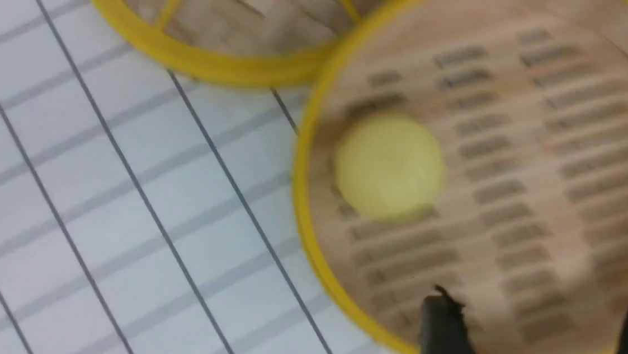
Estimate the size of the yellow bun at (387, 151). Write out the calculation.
Real size ≈ 5.2 cm
Edges: (384, 114), (394, 216)
Size in the image = √((394 - 384)² + (216 - 114)²) = 102 px
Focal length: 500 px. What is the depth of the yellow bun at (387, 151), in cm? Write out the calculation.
Distance = focal length × real size / size in the image = 500 × 5.2 / 102 = 25.5 cm
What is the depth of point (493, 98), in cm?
27.8
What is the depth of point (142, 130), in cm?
29.4
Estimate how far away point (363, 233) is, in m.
0.27
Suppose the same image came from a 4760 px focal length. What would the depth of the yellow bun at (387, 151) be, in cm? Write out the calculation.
Distance = focal length × real size / size in the image = 4760 × 5.2 / 102 = 242.7 cm
